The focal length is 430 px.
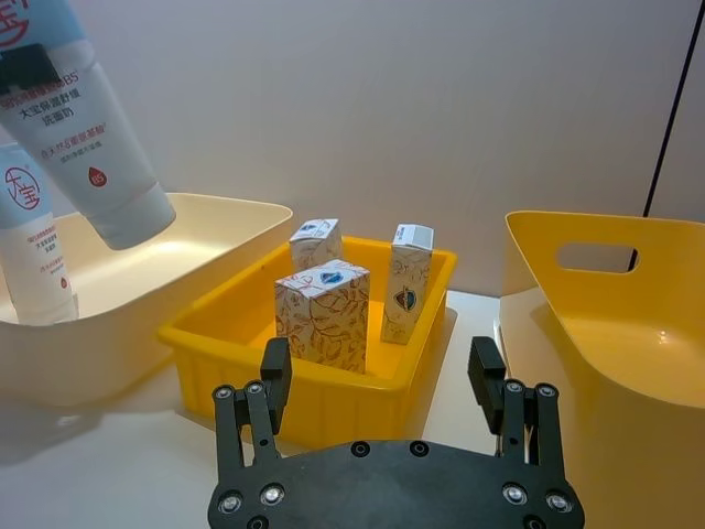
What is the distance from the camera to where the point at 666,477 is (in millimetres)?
178

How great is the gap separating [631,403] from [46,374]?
1.153 ft

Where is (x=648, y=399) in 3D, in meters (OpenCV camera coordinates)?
(0.114, 0.052, 0.166)

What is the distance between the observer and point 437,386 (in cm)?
36.0

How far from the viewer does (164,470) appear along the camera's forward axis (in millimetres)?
275

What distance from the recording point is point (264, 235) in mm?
479

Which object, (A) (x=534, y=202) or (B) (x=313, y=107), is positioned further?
(B) (x=313, y=107)

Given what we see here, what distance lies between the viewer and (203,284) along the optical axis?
38.8 cm

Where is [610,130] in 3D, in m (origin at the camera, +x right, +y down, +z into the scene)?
(0.249, -0.130, 0.416)

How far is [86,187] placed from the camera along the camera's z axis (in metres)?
0.254

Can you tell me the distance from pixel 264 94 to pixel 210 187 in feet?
0.524

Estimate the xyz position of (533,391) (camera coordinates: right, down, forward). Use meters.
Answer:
(0.061, 0.043, 0.147)

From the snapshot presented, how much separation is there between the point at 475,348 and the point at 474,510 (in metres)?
0.070

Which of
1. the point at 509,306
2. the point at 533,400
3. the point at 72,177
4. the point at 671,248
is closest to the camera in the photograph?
the point at 533,400

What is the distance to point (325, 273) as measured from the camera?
0.307 metres

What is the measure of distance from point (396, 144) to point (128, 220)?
31.2 centimetres

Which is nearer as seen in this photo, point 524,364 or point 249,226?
point 524,364

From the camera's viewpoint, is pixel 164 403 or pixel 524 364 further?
pixel 164 403

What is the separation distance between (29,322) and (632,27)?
24.38 inches

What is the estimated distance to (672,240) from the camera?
414 millimetres

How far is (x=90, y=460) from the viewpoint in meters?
0.281

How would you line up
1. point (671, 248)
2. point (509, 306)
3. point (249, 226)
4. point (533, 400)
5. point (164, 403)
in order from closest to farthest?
1. point (533, 400)
2. point (164, 403)
3. point (509, 306)
4. point (671, 248)
5. point (249, 226)

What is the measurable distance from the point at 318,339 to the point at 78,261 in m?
0.401
